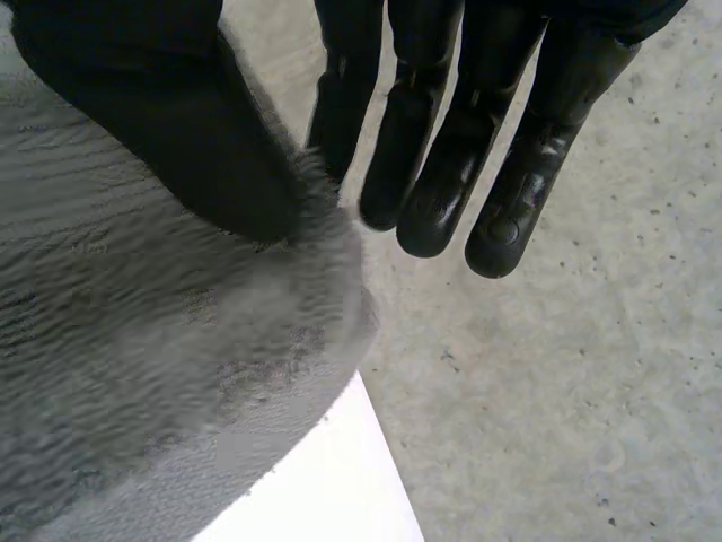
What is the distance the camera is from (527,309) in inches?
19.71

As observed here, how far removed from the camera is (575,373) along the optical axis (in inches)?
19.37

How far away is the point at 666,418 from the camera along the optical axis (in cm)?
47.4

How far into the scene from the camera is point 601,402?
487 millimetres

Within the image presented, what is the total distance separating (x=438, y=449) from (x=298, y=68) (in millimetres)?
492

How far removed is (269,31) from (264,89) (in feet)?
0.24

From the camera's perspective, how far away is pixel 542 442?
0.50m

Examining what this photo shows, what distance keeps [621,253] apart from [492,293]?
14.2 cm

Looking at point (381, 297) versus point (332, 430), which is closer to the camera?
point (332, 430)

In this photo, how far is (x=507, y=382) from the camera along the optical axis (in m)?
0.51

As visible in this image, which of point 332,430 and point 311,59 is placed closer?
point 332,430

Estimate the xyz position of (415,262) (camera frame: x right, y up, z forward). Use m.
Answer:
(0.069, 0.006, 0.524)

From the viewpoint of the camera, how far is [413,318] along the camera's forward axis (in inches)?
20.75

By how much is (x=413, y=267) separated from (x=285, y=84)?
0.902ft

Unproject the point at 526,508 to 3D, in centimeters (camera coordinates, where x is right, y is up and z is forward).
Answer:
(19.5, -27.9, 50.9)

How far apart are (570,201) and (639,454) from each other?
28.7cm

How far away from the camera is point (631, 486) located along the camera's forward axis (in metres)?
0.48

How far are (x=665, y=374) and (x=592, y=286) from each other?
119mm

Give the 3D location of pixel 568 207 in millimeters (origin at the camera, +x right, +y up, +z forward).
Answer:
(232, 66, 488)

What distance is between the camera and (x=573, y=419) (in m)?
0.49
